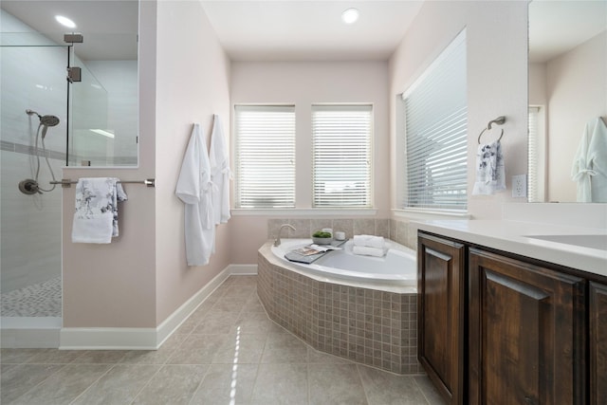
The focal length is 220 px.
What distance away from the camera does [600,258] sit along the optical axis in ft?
1.43

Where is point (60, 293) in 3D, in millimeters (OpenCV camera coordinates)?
(-1715, 642, 1567)

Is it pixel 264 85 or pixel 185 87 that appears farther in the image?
pixel 264 85

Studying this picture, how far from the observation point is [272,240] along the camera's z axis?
2.73 meters

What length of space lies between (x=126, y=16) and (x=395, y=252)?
9.78 ft

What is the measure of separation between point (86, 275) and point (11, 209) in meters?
1.02

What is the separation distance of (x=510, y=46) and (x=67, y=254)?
9.50 ft

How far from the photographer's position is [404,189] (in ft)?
8.43

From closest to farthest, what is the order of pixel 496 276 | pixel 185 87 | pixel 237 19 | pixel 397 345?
pixel 496 276, pixel 397 345, pixel 185 87, pixel 237 19

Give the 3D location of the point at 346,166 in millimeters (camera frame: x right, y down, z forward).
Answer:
(563, -470, 2900)

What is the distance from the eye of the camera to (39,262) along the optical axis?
180 centimetres

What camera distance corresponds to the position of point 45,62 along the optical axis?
1719 mm

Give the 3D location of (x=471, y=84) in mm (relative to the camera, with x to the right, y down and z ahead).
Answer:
(1120, -783, 1479)

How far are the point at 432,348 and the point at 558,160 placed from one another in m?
1.00

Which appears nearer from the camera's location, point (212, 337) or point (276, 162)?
point (212, 337)

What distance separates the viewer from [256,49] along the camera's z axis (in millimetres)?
2639

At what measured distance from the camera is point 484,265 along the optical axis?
738 millimetres

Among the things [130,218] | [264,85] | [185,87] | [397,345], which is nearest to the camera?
[397,345]

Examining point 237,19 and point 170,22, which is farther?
point 237,19

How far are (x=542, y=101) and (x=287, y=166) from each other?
7.56ft

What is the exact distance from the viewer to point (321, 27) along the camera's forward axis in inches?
89.6

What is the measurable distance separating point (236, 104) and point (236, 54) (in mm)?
570

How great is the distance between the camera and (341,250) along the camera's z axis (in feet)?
7.52
